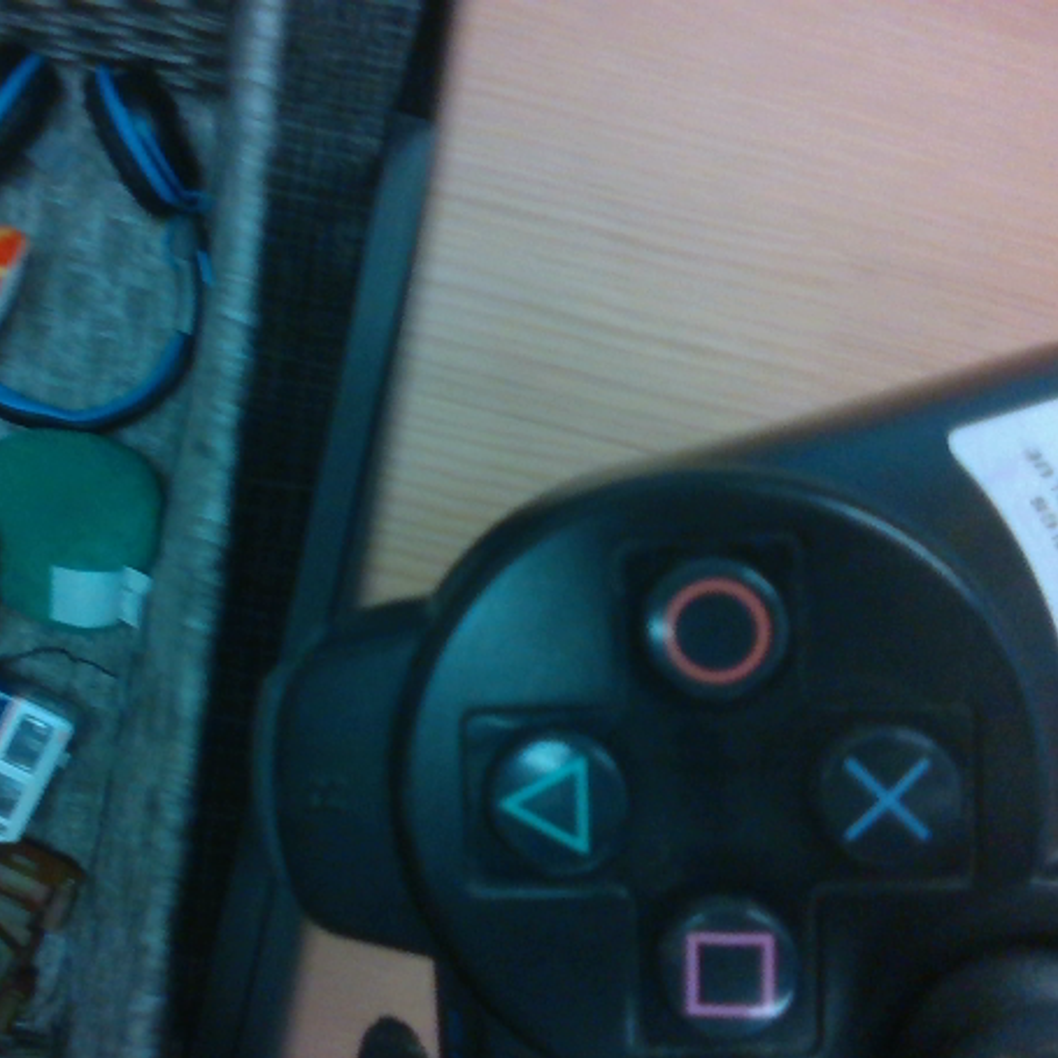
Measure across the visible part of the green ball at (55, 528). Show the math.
Real size ≈ 8.6 cm
Opposite edges: (44, 620), (67, 433)
Apparent size = √((67 - 44)² + (620 - 433)²) = 188 px
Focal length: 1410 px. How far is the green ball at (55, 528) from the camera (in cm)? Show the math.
Depth = focal length · real size / apparent size = 1410 · 8.6 / 188 = 64.5 cm
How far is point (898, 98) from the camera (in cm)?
24.3
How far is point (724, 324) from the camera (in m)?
0.243
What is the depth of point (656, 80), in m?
0.240
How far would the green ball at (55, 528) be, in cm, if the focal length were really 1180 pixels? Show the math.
Depth = focal length · real size / apparent size = 1180 · 8.6 / 188 = 54.0 cm
